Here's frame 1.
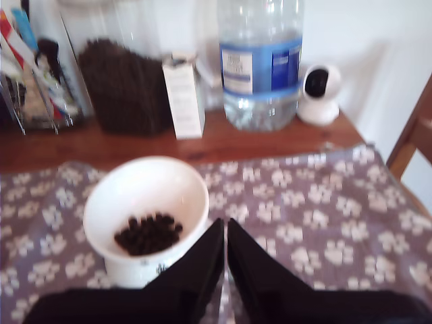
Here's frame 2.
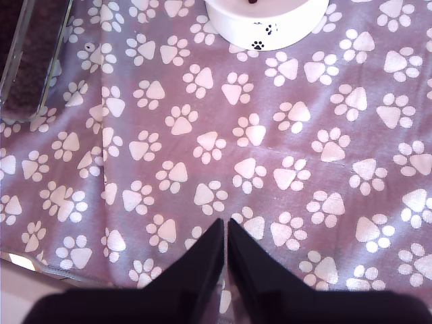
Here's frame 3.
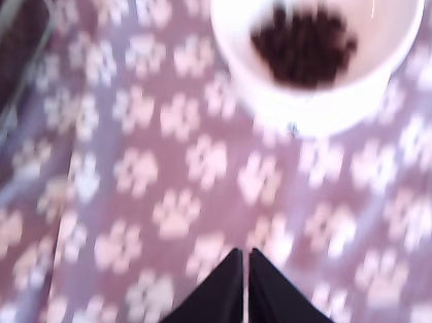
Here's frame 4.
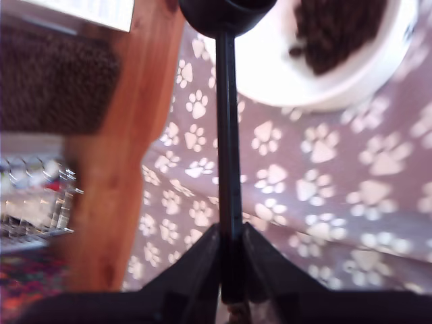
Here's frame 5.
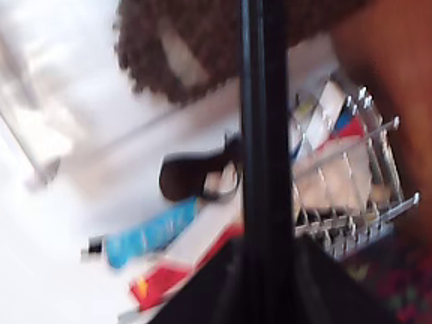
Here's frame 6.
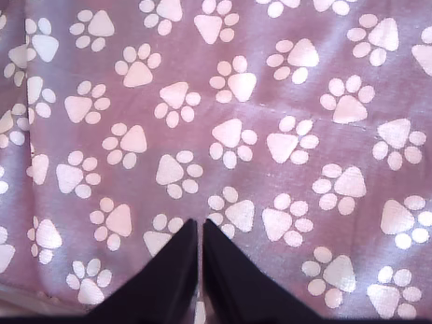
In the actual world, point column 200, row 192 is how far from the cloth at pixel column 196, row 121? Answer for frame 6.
0.048 m.
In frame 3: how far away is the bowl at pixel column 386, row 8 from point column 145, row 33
0.187 m.
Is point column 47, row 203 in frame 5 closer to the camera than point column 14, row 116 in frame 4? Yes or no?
No.
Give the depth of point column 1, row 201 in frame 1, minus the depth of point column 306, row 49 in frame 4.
0.236 m.
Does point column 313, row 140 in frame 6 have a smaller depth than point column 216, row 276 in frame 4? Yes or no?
No.
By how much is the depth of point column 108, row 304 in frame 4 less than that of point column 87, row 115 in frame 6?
0.239 m.
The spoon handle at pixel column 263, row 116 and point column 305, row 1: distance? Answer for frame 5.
0.360 m.
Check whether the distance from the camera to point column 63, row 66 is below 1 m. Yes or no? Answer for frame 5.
Yes.
